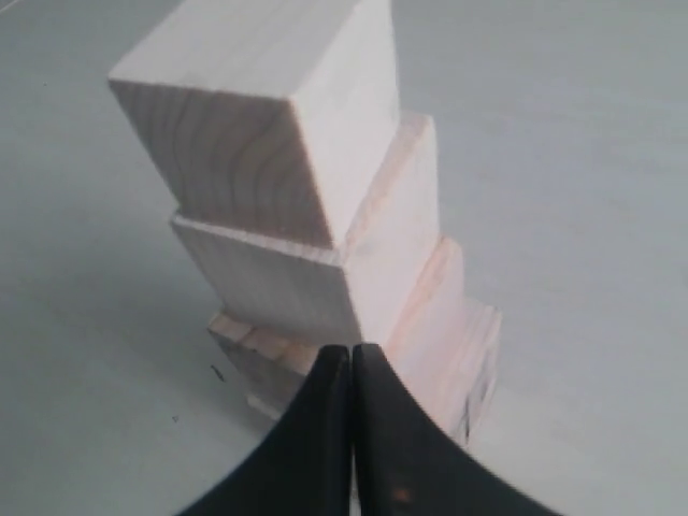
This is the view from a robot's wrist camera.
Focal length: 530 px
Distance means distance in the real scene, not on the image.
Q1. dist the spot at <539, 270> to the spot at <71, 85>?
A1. 19.7 in

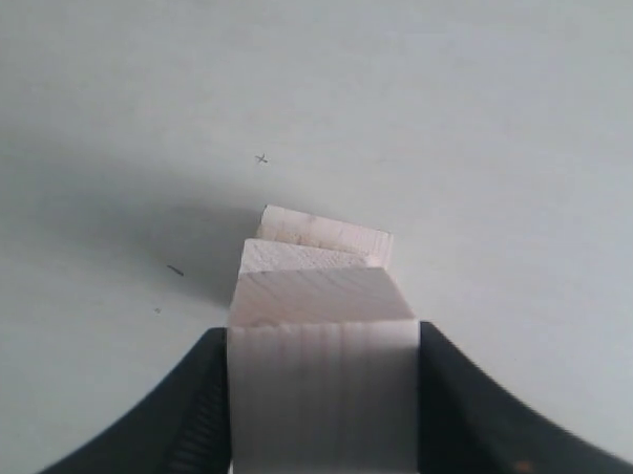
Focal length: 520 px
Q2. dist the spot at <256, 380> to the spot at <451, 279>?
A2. 11.8 in

